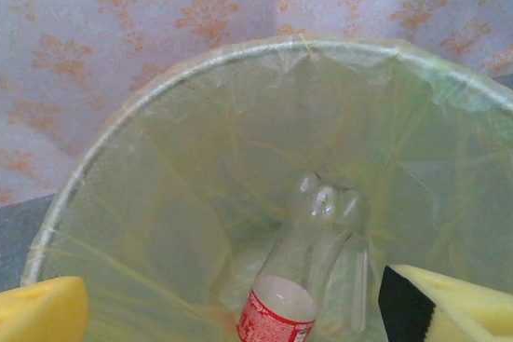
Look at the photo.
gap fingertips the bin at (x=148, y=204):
6.4 inches
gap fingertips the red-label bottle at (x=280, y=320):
10.1 inches
